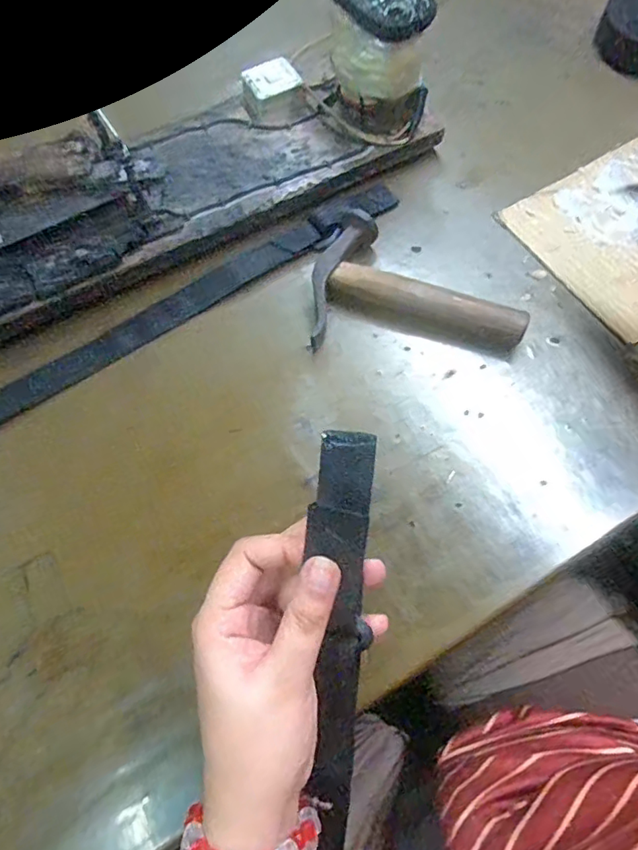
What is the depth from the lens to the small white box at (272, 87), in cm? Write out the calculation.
Opposite edges: (275, 58), (275, 125)
Real span across the view ≈ 6.3 cm
Span in pixels = 125 - 58 = 67 px
Focal length ≈ 520 px
Depth = focal length * real span / span in pixels = 520 * 6.3 / 67 = 48.9 cm
